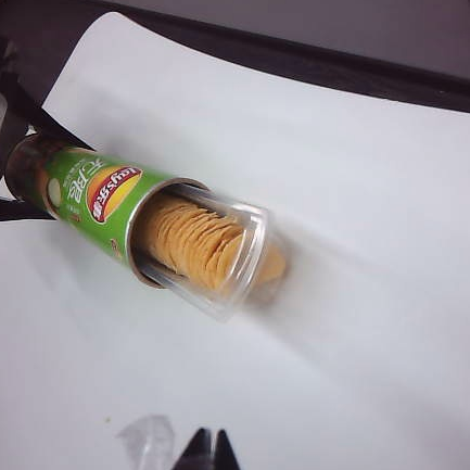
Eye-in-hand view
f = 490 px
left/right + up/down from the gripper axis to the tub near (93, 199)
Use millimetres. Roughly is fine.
Left: 99 mm and down: 57 mm
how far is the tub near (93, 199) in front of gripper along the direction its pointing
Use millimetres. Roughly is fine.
Approx. 220 mm
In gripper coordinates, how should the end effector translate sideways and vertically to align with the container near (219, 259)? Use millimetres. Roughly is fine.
Left: 14 mm and down: 61 mm
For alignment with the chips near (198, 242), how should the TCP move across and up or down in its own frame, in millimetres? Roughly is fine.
Left: 27 mm and down: 57 mm
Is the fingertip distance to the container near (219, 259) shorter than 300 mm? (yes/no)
Yes
